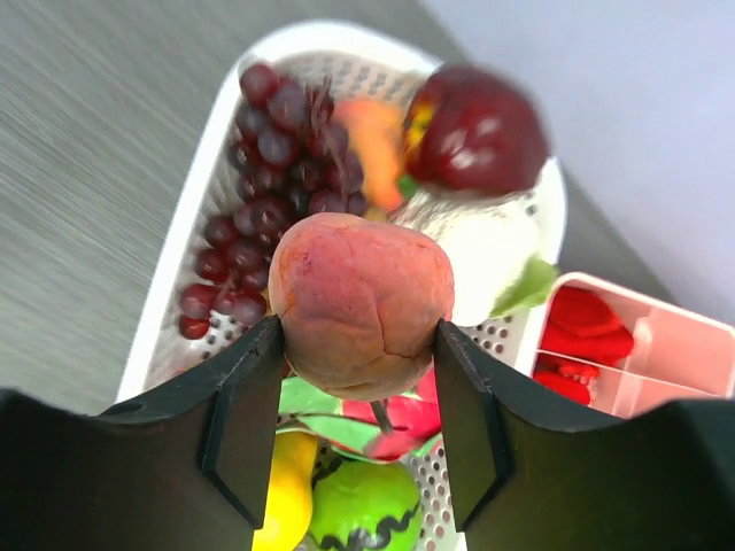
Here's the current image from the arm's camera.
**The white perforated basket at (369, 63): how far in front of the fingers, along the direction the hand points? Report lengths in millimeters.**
180

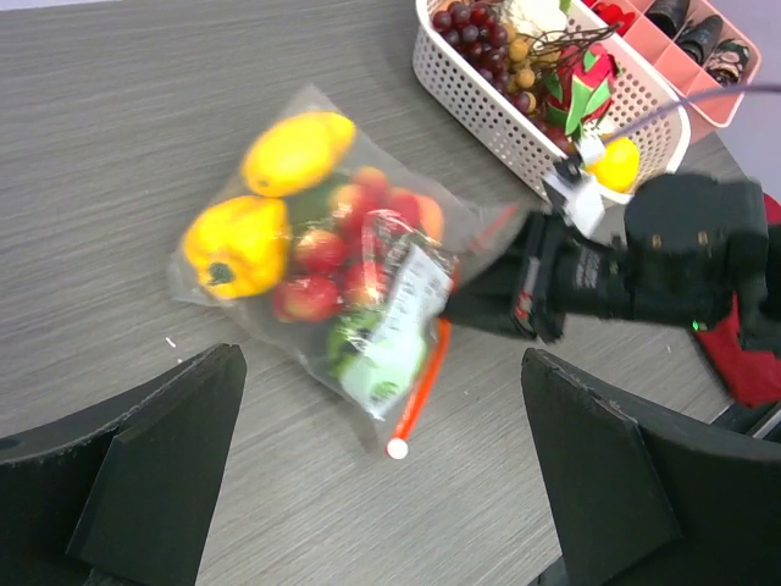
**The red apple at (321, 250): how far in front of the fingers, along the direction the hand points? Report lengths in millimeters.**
187

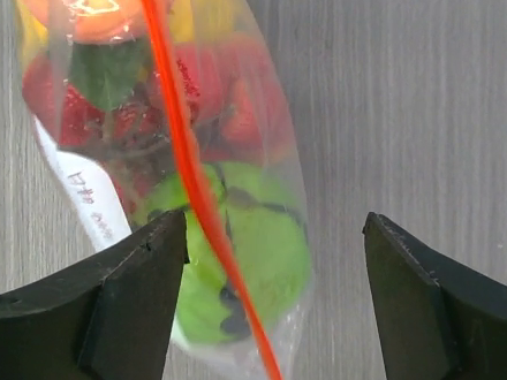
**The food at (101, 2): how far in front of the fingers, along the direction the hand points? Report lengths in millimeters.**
71

